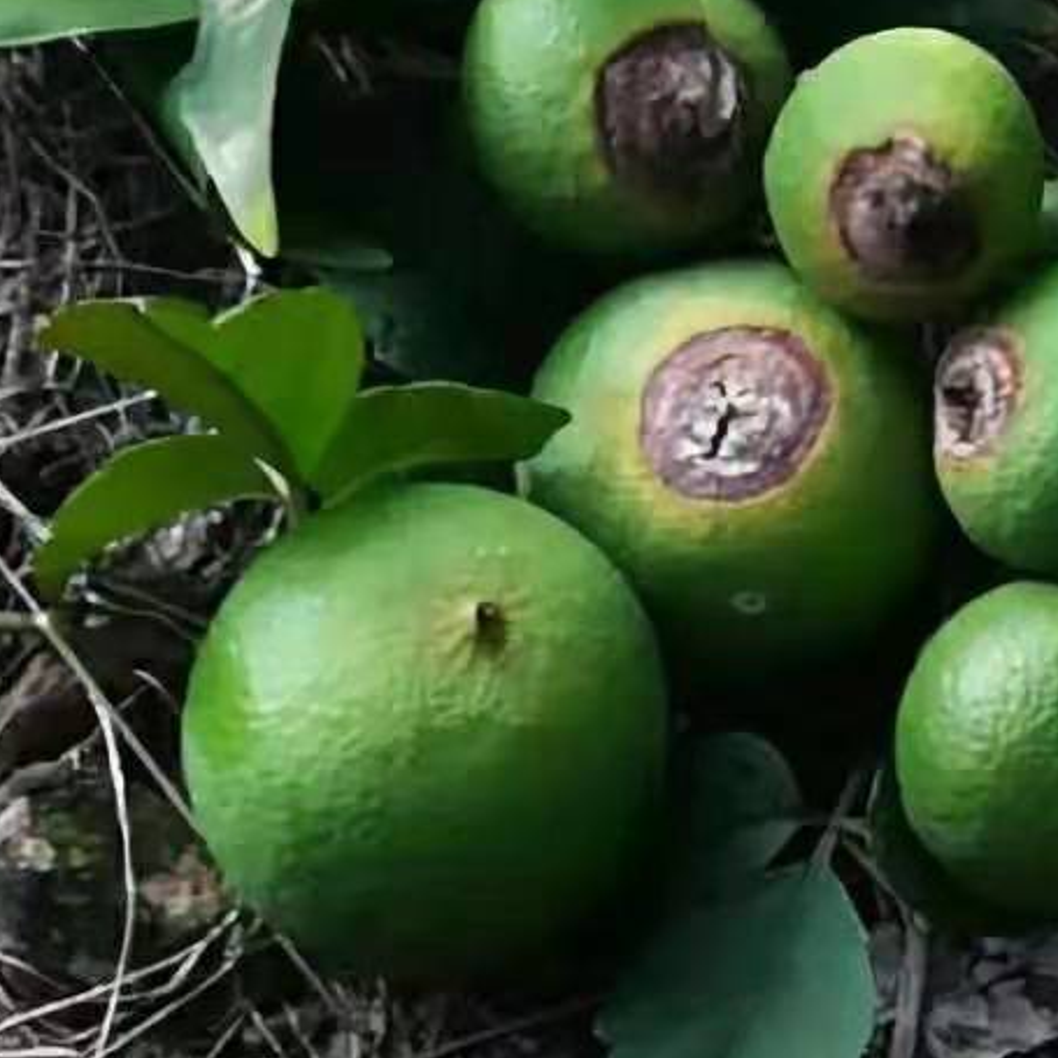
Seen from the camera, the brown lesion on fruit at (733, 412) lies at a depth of 443 mm.
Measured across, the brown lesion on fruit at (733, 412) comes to 22 mm.
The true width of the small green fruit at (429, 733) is 53 mm.
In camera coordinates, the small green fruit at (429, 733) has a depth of 420 mm.
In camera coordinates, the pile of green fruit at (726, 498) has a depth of 441 mm.
